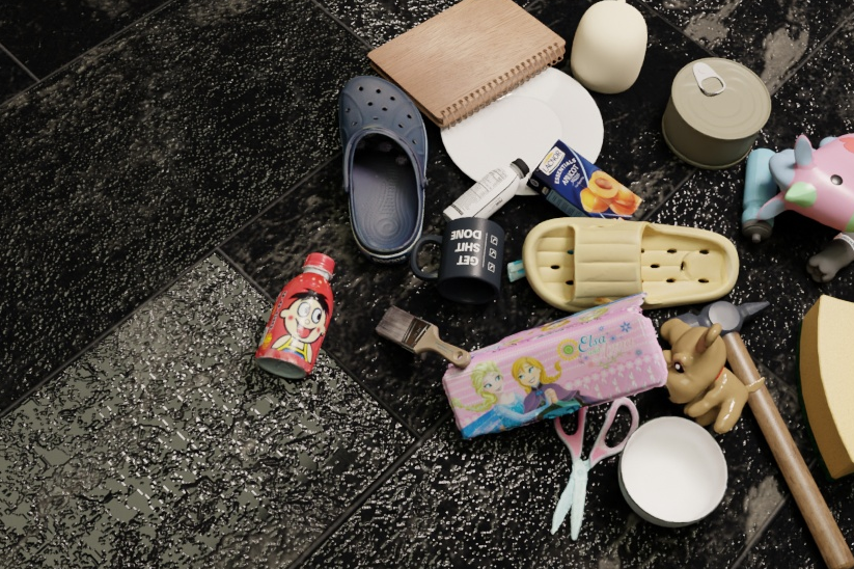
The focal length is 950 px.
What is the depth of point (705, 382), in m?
0.964
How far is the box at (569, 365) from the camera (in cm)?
102.8
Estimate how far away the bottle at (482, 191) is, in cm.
114.1
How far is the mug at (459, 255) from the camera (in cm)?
109.2
